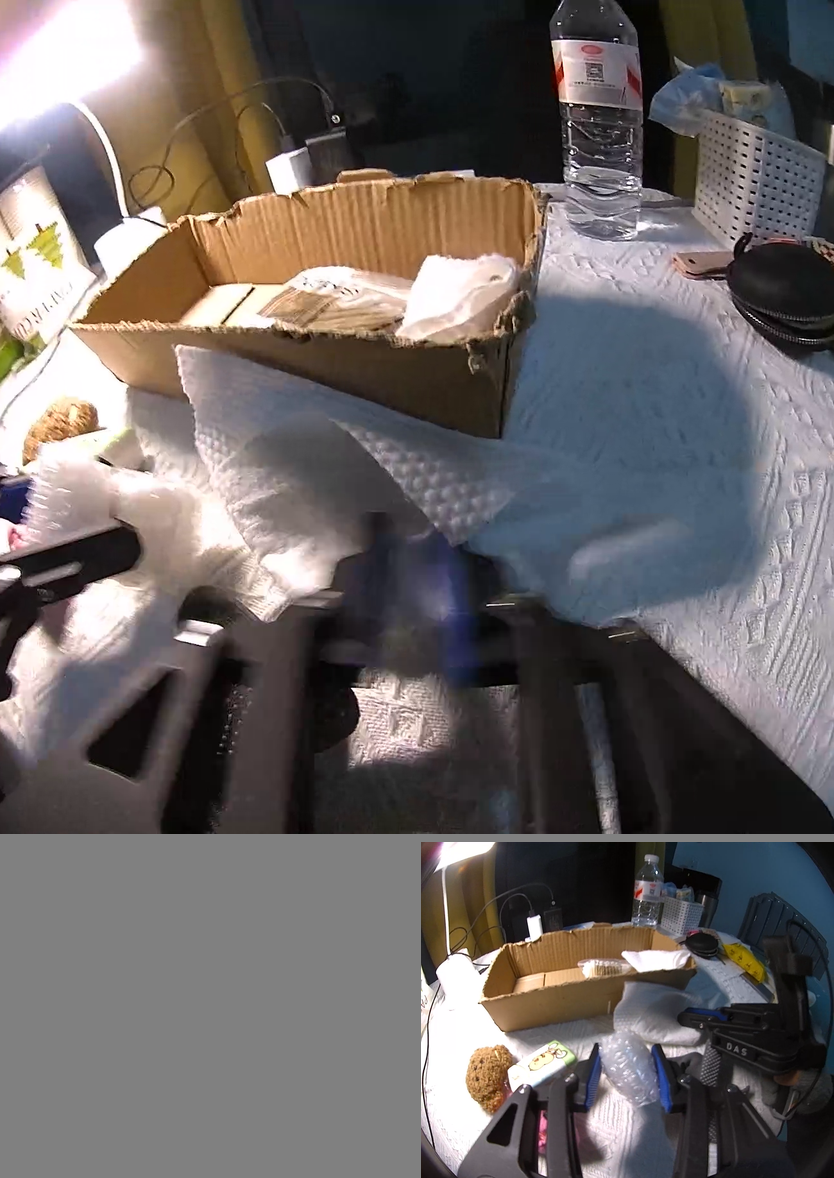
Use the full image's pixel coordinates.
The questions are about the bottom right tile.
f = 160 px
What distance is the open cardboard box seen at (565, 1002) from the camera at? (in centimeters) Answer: 15.4 centimeters
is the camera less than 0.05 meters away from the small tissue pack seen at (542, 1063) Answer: No
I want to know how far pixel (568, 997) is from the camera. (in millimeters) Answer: 147 millimeters
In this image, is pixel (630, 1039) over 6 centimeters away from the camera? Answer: Yes
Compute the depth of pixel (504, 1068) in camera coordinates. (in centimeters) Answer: 11.5 centimeters
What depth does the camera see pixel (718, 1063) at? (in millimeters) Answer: 134 millimeters
